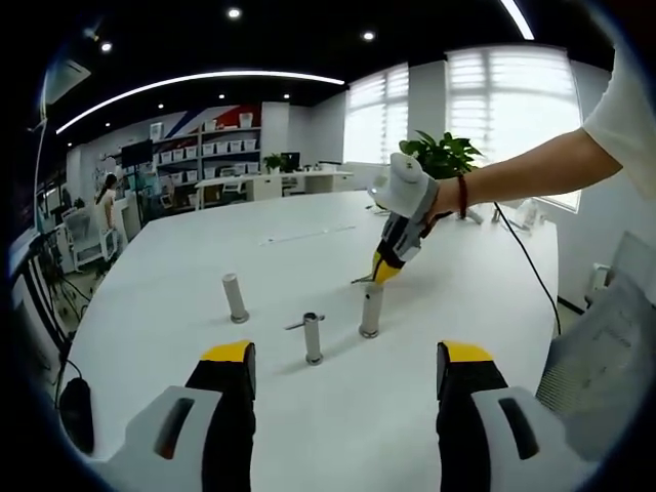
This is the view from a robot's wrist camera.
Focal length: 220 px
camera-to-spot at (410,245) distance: 0.9 feet
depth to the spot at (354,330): 0.8 feet
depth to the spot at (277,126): 15.2 feet
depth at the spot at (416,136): 8.6 feet
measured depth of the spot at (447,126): 7.2 feet
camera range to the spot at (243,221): 2.2 feet
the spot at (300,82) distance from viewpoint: 13.0 feet
